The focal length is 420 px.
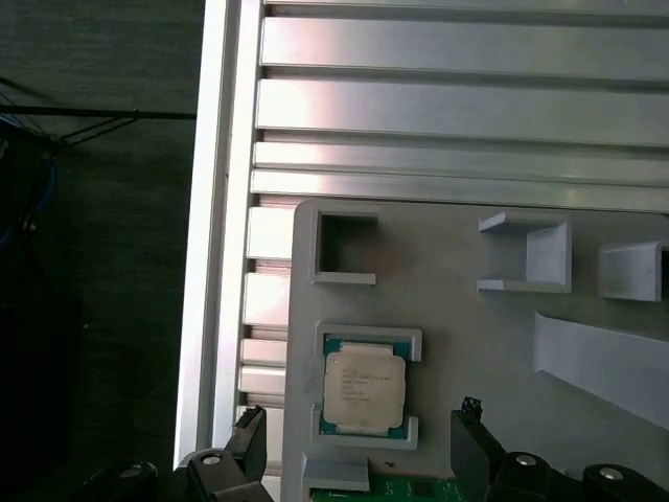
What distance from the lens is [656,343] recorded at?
0.14m

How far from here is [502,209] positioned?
24.0 centimetres

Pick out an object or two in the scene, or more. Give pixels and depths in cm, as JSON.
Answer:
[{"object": "cpu", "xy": [363, 391], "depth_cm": 22.2}]

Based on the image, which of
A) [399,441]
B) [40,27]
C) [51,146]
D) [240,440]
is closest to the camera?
[240,440]

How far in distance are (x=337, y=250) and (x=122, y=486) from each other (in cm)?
16.7

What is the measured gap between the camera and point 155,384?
1.09 m

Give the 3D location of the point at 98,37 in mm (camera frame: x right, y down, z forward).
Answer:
(-659, -617, 1151)

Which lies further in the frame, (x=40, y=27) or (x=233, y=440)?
(x=40, y=27)

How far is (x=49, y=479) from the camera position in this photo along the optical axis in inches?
43.16

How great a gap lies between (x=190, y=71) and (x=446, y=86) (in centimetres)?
106.3

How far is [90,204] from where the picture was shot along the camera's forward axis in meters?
1.13

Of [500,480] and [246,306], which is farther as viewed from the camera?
[246,306]

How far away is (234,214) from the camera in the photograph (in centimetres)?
25.2

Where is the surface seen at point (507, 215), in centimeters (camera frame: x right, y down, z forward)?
(8.4, -2.0, 20.0)

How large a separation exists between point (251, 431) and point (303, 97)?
0.20 metres

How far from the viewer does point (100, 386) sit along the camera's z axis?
1098 millimetres

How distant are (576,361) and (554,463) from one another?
7.7 centimetres

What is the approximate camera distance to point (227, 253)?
0.25 metres
